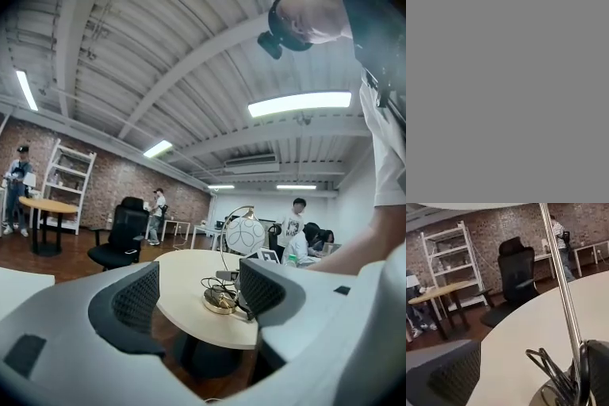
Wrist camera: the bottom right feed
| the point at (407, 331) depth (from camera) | 2.66 m |
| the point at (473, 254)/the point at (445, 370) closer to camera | the point at (445, 370) |
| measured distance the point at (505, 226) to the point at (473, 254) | 1.15 m |
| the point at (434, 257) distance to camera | 3.57 m |
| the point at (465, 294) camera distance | 4.06 m |
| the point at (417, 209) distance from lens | 2.88 m |
